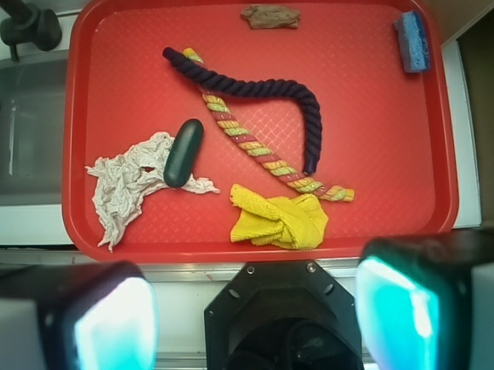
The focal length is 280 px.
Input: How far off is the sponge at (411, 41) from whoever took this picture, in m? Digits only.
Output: 0.287
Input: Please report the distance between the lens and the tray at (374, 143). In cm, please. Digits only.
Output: 30.5
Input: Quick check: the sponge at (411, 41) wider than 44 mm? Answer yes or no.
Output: no
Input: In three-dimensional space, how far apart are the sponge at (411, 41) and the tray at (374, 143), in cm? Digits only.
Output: 11.6
